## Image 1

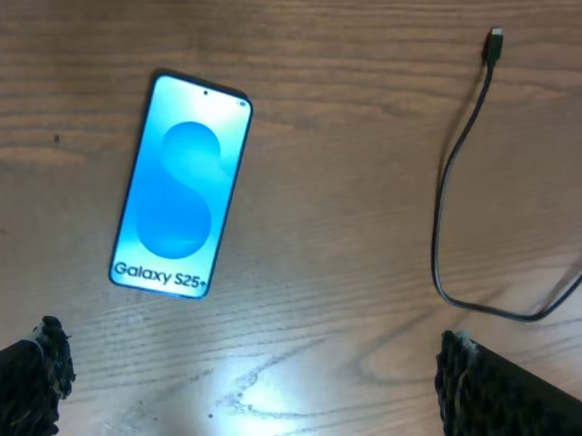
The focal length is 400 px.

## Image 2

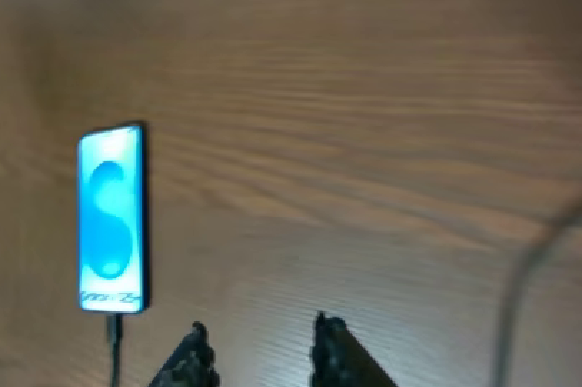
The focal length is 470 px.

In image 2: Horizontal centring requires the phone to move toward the right.
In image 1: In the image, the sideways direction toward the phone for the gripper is left.
